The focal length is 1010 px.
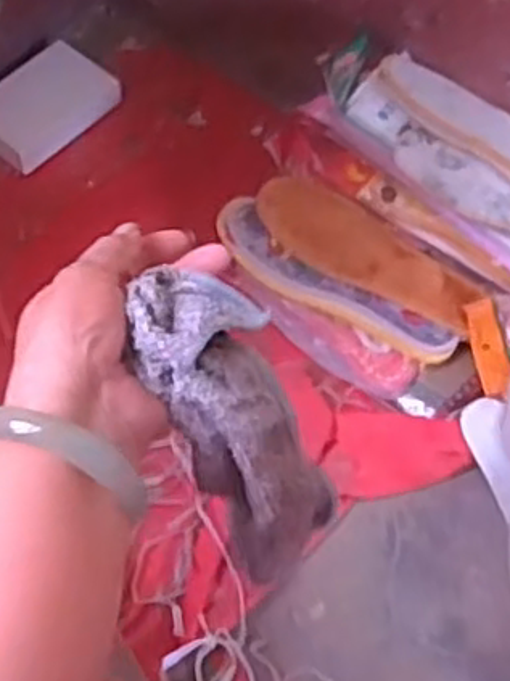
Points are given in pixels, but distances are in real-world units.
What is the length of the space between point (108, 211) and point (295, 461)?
2.230 feet

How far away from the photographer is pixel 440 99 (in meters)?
0.946

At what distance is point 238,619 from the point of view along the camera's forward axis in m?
0.863

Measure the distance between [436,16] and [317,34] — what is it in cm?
15.6

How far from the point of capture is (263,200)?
3.300ft

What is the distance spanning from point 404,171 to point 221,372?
1.829 feet

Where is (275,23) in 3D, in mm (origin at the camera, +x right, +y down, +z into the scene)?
(23, -351, 1095)

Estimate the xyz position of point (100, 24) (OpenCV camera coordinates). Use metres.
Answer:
(-0.192, -0.392, 1.218)

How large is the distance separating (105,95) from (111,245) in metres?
0.738

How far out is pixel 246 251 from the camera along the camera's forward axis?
0.994 m

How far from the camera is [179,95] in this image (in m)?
1.165

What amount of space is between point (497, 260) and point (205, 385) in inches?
23.61

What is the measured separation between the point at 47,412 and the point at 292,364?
2.030 feet

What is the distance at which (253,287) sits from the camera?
0.998 m

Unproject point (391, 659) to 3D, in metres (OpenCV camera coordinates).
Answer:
(0.114, 0.267, 0.879)

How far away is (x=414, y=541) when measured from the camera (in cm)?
92.1

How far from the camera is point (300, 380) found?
0.971 m

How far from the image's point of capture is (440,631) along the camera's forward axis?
894 millimetres
